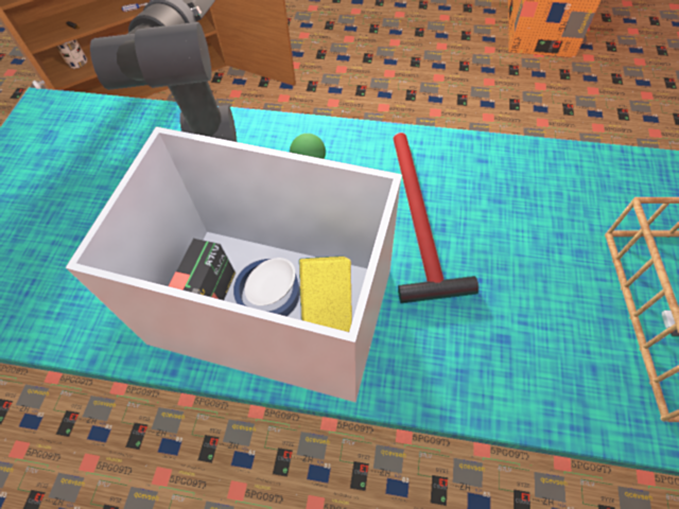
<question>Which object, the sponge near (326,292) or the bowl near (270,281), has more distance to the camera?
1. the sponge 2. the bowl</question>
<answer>2</answer>
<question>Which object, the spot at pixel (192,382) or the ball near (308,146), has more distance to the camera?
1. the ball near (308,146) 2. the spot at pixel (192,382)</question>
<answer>1</answer>
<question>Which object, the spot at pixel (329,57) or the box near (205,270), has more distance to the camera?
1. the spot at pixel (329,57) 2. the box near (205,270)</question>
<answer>1</answer>
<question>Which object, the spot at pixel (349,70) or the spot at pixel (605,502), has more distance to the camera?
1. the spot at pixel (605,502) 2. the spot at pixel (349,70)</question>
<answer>2</answer>
